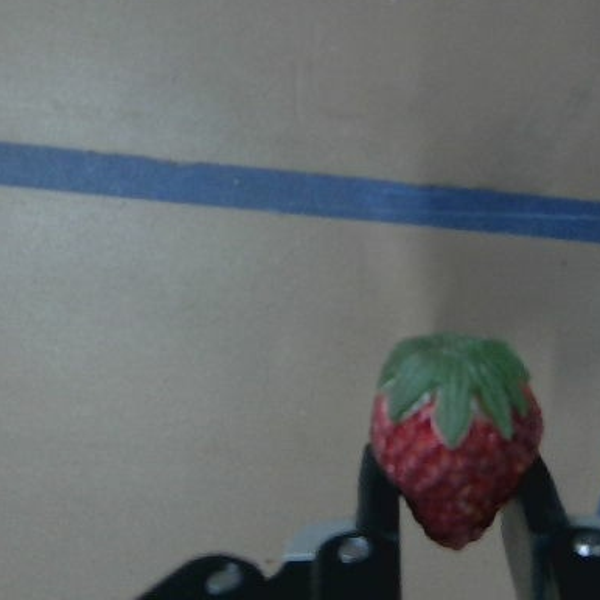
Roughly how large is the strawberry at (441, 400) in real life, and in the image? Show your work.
Real span ≈ 3.6 cm
Opposite edges: (403, 343), (507, 497)
Span in pixels = √((507 − 403)² + (497 − 343)²) = 186 px
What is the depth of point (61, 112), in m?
0.19
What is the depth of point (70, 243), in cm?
19.8
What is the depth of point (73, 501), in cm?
22.6
